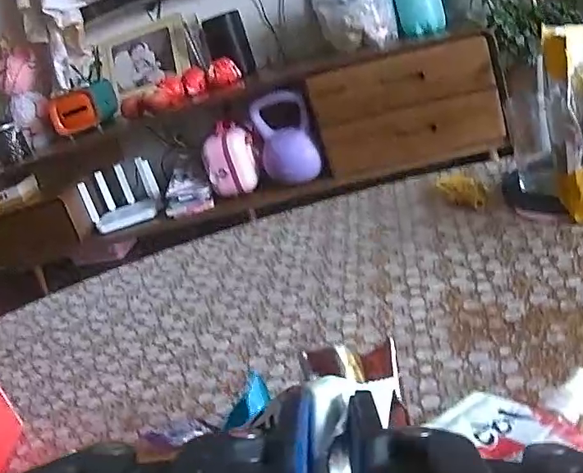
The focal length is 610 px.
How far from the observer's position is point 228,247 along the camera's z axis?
0.608m

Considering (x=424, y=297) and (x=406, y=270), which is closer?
(x=424, y=297)

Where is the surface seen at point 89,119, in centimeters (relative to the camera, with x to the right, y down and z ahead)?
(-63.1, -36.7, 181.5)

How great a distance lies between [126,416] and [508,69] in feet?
4.571

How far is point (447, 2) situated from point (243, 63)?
637 mm

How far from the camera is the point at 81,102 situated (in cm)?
179.6

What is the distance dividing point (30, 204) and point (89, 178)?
0.215 metres

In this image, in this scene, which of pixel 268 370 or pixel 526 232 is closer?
pixel 268 370

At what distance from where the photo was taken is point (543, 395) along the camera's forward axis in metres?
0.290

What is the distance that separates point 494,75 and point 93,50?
1.301 meters

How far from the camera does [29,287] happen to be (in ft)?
6.864

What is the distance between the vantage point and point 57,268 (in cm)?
214.5

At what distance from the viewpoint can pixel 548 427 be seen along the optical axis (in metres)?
0.240

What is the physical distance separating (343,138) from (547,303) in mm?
1301

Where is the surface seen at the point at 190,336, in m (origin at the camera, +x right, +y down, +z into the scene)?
(-0.079, 0.078, 0.472)

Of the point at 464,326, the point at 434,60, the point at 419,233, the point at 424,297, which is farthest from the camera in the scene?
the point at 434,60

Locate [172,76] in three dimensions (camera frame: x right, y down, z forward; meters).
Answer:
(-0.355, -0.475, 1.756)

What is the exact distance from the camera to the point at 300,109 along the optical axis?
1.655 meters

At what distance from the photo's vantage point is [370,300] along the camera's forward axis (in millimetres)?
437

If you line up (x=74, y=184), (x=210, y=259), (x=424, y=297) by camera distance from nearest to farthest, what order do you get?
(x=424, y=297), (x=210, y=259), (x=74, y=184)

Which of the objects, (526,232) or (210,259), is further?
(210,259)

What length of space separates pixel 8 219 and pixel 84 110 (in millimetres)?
450

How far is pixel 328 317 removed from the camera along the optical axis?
0.433m
